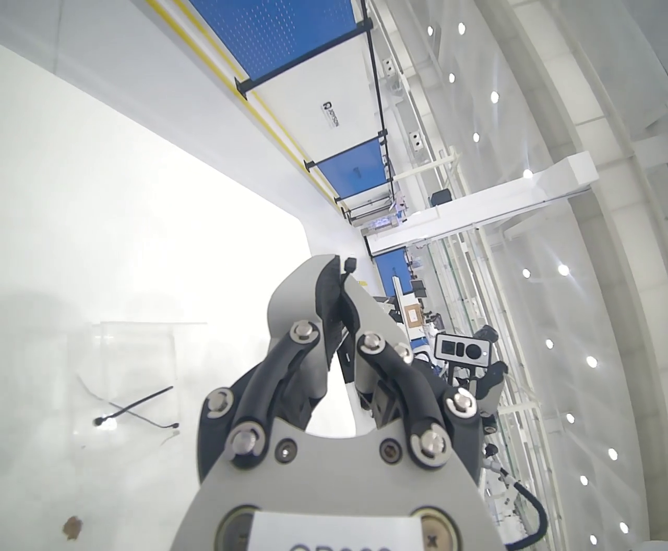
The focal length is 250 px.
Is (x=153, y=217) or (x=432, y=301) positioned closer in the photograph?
(x=153, y=217)

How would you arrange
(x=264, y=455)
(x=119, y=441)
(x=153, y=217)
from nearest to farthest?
(x=264, y=455), (x=119, y=441), (x=153, y=217)

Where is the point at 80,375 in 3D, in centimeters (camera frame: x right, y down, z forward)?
(-18.7, 7.2, 16.7)

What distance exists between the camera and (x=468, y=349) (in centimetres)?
30.2

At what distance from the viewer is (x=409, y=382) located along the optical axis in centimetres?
7.4

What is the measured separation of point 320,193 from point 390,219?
6.627 feet

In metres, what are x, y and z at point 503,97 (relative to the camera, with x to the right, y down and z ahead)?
(2.607, -2.836, 3.760)

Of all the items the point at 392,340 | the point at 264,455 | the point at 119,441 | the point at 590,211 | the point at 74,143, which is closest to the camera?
the point at 264,455

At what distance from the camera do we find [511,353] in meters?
5.409

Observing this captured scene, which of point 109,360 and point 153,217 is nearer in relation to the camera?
point 109,360

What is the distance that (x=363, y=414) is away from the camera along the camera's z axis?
2845mm

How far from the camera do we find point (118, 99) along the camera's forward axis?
3.223ft

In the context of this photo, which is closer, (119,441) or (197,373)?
(119,441)

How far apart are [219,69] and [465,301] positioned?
5.845m

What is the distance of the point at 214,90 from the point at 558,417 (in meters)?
7.466

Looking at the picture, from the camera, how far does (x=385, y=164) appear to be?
393.3 centimetres

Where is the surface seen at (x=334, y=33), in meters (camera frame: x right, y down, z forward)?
(-0.040, -1.812, 1.769)

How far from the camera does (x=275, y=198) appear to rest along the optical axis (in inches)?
91.63

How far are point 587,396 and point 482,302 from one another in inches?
95.28

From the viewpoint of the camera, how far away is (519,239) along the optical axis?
4597 millimetres

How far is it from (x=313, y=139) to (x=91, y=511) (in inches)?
137.66

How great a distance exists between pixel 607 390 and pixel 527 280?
2.144 m

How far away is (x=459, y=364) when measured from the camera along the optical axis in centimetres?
30.3
